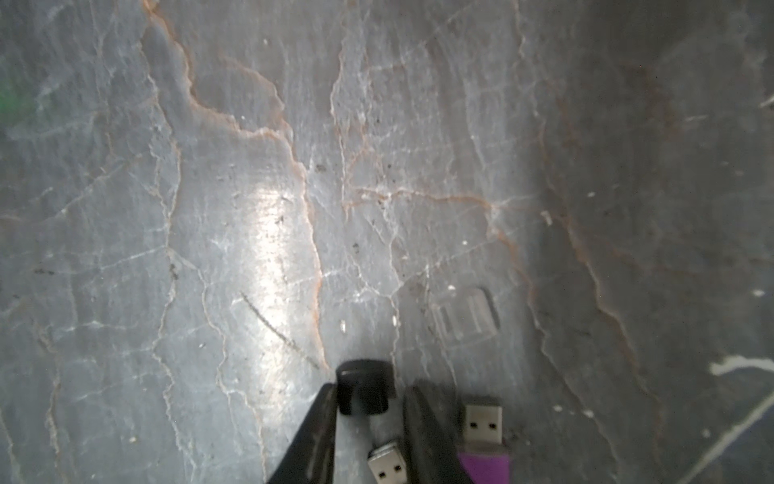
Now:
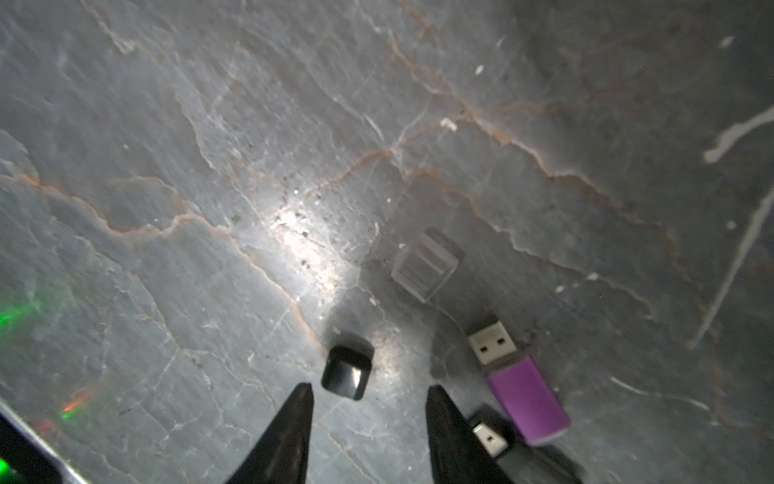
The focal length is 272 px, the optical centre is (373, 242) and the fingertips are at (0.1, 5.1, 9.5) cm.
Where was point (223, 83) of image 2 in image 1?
[390, 60]
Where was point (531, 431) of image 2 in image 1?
out of view
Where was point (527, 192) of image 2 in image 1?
[575, 310]
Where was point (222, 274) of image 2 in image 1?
[269, 206]
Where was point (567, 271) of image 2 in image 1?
[572, 396]
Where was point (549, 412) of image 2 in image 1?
out of view
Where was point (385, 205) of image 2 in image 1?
[459, 245]
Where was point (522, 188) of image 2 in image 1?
[573, 304]
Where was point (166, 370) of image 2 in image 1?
[133, 258]
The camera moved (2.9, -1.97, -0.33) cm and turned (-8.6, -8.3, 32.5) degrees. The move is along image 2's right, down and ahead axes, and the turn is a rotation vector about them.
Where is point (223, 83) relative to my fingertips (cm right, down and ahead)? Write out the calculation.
Same point in image 1: (390, 60)
Lens distortion: small, but non-square pixels can throw off triangulation
Depth ≈ 8.3 cm
Right of the camera ≈ -4.6 cm
Down from the camera ≈ -4.5 cm
From the fingertips = (right, down, depth) − fingertips = (-4.6, -4.5, 8.3) − (0.1, 5.1, 9.5) = (-4.7, -9.6, -1.2) cm
Between the fingers? no
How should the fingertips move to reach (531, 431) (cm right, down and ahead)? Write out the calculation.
Same point in image 1: out of view, so can't triangulate
Depth ≈ 9.4 cm
Right of the camera ≈ 5.6 cm
Down from the camera ≈ 6.1 cm
From the fingertips = (right, down, depth) − fingertips = (5.6, 6.1, 9.4) − (0.1, 5.1, 9.5) = (5.5, 1.0, -0.1) cm
Between the fingers? no
